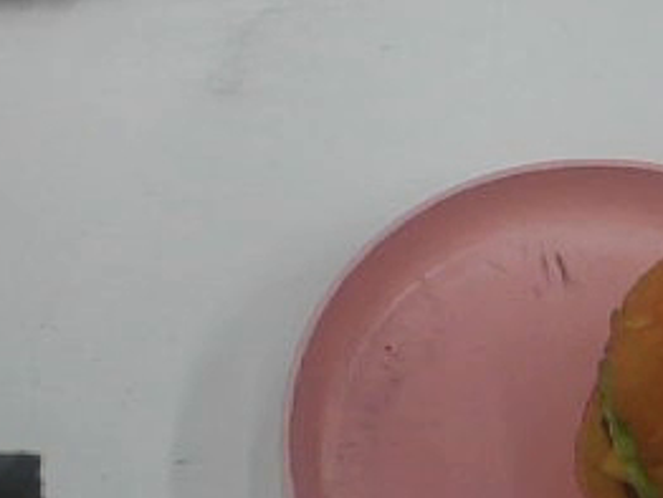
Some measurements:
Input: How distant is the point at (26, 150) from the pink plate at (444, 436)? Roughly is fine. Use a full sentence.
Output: The 3D distance between the pink plate at (444, 436) and the point at (26, 150) comes to 0.20 metres.
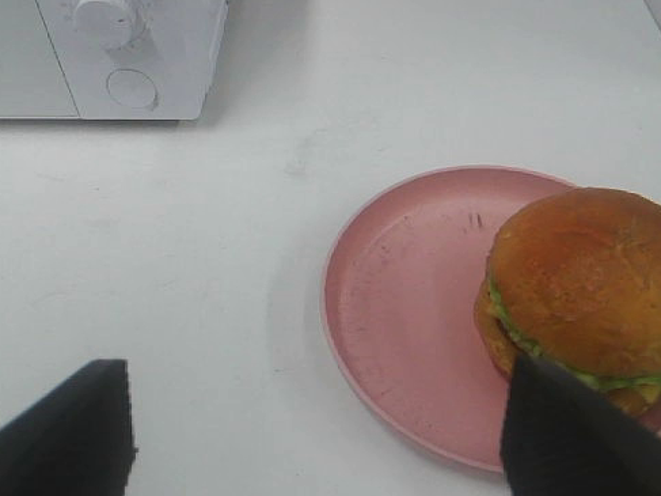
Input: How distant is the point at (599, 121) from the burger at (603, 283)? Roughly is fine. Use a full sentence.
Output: The 3D distance between the burger at (603, 283) and the point at (599, 121) comes to 0.26 metres.
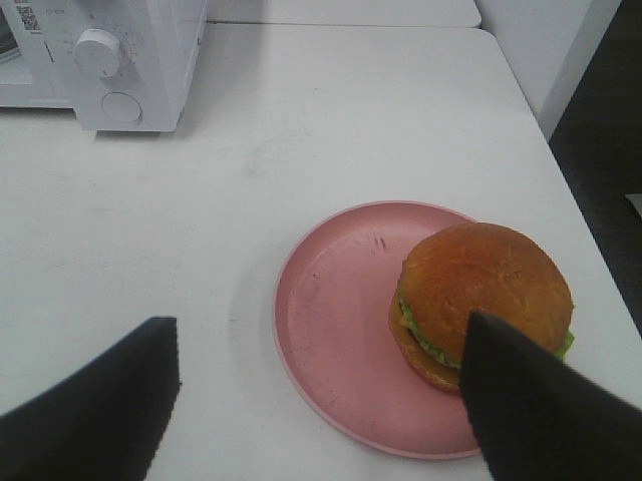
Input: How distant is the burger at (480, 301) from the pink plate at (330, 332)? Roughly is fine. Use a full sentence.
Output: The 3D distance between the pink plate at (330, 332) and the burger at (480, 301) comes to 0.13 metres.
